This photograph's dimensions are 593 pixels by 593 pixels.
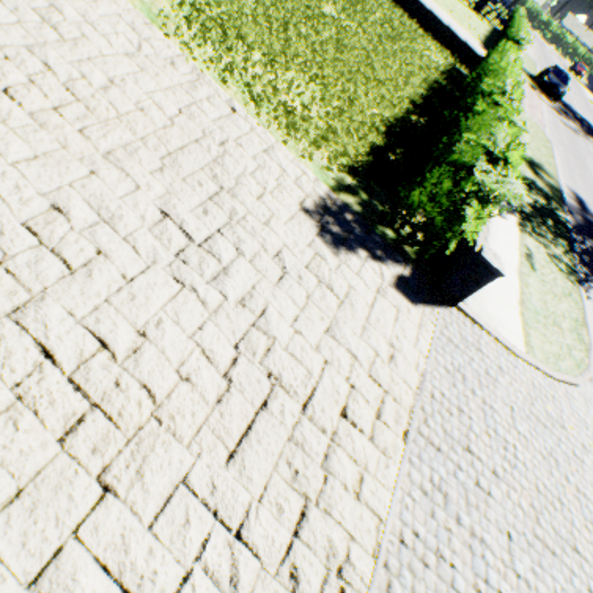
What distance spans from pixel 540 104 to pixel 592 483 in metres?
30.5

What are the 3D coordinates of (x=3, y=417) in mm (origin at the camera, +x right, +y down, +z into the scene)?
(-2006, 829, 3218)

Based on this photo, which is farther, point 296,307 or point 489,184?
point 489,184

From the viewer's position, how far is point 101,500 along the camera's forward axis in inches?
132

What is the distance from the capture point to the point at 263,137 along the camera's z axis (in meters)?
7.99

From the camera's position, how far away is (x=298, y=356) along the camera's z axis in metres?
5.52

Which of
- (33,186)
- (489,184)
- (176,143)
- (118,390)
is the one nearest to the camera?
(118,390)

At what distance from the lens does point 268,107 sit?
8.74 meters

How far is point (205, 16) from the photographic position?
9.48m

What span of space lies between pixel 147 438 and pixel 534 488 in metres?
5.12

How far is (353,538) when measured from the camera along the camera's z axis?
4621 mm

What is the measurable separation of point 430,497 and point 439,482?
0.30 metres

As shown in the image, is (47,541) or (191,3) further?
(191,3)

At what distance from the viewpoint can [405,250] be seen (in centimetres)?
874

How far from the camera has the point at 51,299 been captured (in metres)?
3.94

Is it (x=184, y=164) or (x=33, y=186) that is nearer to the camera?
(x=33, y=186)

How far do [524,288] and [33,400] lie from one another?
387 inches

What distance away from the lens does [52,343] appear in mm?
3739

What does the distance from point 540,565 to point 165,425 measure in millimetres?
4479

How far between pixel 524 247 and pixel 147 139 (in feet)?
31.6

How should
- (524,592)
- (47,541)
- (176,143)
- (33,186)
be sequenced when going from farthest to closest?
(176,143) > (524,592) > (33,186) > (47,541)

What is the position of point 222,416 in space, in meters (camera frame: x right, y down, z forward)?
(-0.68, 1.04, 4.43)

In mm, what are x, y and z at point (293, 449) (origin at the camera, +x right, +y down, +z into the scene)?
(-64, 1392, 4748)
